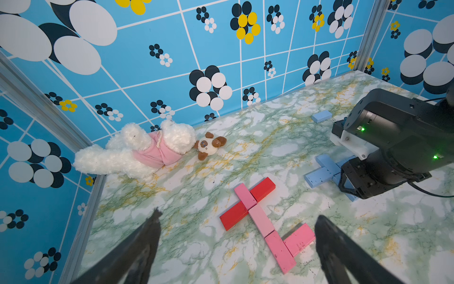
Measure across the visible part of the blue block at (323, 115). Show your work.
True size ≈ 6.8 cm
Edges: (312, 119), (331, 113)
Apparent size = √((331 − 312)² + (119 − 113)²) = 20 px
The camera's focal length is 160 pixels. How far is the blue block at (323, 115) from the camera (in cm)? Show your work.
Depth = focal length × true size ÷ apparent size = 160 × 6.8 ÷ 20 = 54.4 cm
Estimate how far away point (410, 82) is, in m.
0.656
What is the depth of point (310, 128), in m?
0.537
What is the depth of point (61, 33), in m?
0.383
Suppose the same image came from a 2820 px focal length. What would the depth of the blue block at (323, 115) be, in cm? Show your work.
Depth = focal length × true size ÷ apparent size = 2820 × 6.8 ÷ 20 = 958.8 cm
